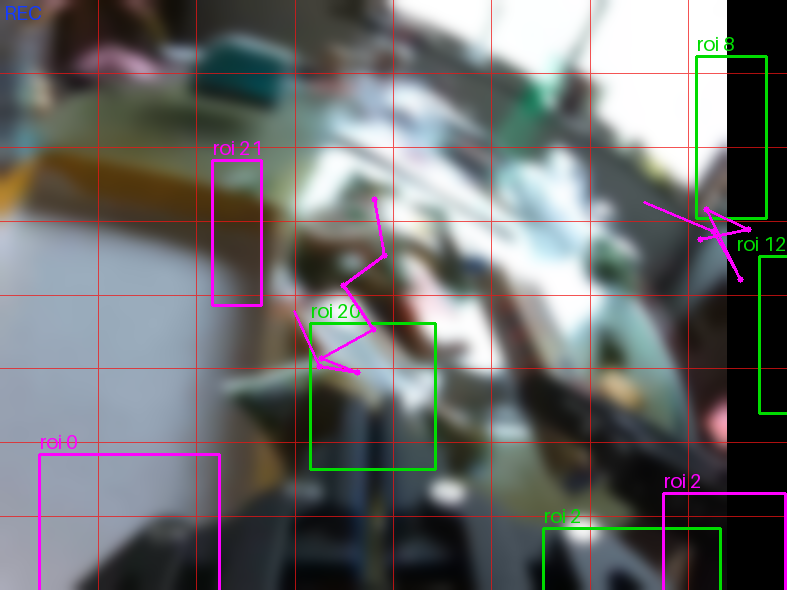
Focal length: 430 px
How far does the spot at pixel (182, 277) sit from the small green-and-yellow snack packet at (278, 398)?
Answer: 7.6 inches
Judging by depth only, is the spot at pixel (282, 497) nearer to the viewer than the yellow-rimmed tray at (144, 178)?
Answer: Yes
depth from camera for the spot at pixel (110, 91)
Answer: 18.8 inches
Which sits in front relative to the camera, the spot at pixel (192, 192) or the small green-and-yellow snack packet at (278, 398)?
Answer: The small green-and-yellow snack packet at (278, 398)
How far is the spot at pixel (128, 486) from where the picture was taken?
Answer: 7.0 inches
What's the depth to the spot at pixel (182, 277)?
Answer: 11.4 inches
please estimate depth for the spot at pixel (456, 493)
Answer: 2.9 inches
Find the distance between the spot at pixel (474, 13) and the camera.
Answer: 57.6 inches
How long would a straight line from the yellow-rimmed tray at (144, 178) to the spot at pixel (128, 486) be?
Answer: 9.2 inches
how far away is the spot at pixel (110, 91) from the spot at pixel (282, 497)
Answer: 24.1 inches
